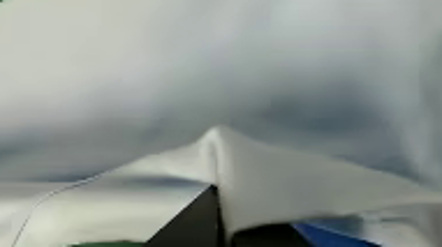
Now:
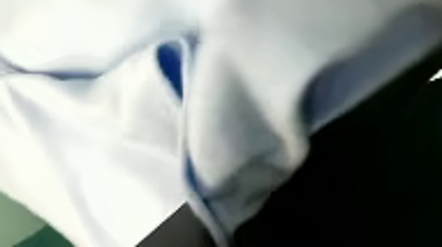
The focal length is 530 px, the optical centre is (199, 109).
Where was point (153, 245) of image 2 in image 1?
on the gripper
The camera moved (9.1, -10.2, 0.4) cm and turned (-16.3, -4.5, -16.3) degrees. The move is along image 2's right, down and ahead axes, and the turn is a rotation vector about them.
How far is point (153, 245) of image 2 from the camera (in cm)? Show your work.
In image 1: it moves with the camera, so can't triangulate
Depth ≈ 14.1 cm
